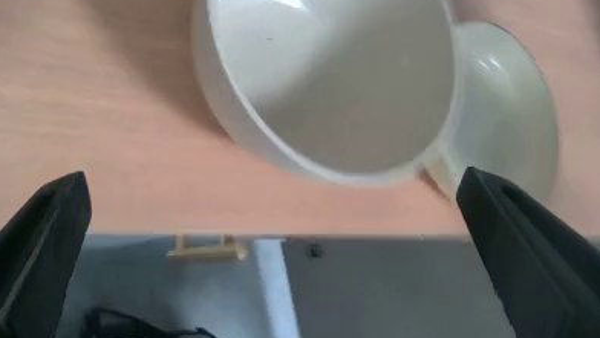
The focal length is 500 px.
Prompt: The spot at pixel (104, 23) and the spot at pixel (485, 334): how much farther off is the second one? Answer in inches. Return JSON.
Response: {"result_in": 17.6}

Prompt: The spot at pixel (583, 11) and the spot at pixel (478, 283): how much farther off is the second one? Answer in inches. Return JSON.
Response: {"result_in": 5.7}

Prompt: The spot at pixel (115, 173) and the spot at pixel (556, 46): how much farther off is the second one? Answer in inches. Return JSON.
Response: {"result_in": 10.4}

